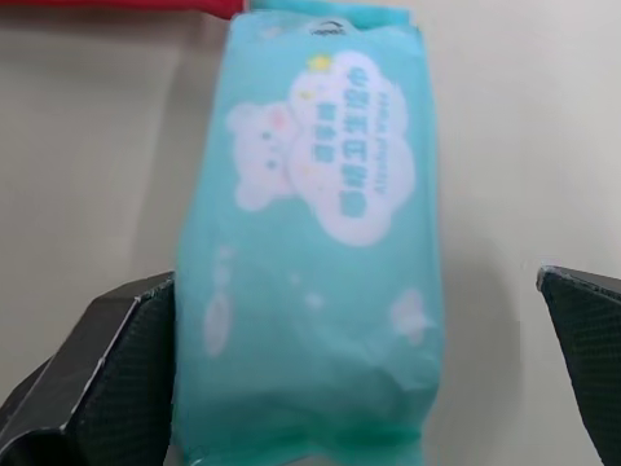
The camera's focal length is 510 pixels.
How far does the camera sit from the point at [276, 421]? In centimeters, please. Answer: 7.7 cm.
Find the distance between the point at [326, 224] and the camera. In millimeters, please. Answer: 87 mm.
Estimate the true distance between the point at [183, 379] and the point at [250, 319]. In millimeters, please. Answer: 14 mm.
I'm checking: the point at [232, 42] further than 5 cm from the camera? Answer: Yes.
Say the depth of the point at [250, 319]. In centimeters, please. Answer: 8.0 cm.
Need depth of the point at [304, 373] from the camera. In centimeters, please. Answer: 7.6 cm.
